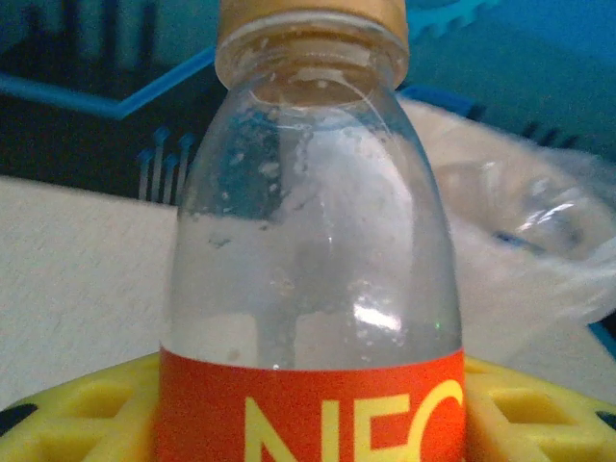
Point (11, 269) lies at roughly 0.440 m from the camera.
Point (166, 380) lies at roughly 0.063 m from the camera.
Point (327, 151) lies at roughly 0.070 m from the camera.
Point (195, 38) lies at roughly 0.470 m from the camera.
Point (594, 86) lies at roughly 0.571 m from the camera.
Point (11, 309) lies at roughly 0.404 m from the camera.
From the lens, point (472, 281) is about 0.224 m away.
